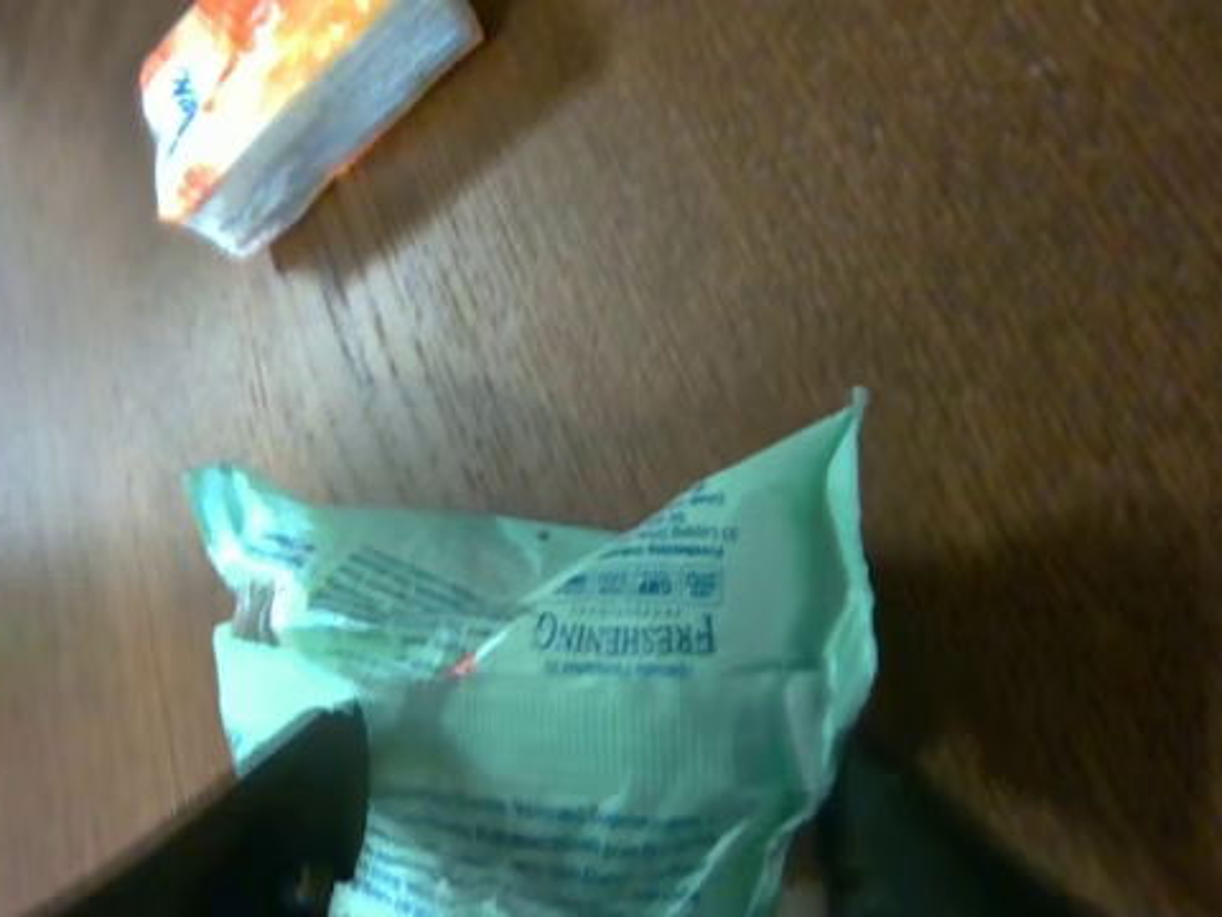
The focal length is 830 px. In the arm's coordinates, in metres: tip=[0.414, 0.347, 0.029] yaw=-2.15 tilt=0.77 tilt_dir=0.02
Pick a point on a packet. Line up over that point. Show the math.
Packet: pixel (609, 678)
Going straight down, the gripper lands at: (568, 759)
Gap right in the image ≈ 0.010 m
Gap up in the image ≈ 0.010 m
Image right, in the arm's axes = (cos(yaw), sin(yaw)) = (cos(-2.15), sin(-2.15)) = (-0.547, -0.837)
Image up, in the arm's axes = (-sin(yaw), cos(yaw)) = (0.837, -0.547)
Move = gap right · image right + gap up · image up = 0.010 · (-0.547, -0.837) + 0.010 · (0.837, -0.547) = (0.003, -0.014) m
Goal = tip + move = (0.414, 0.347) + (0.003, -0.014) = (0.417, 0.333) m
Distance to move = √(0.003² + (-0.014)²) = 0.014 m
Already lined up (within 0.02 m)? 0.014 < 0.02, so yes
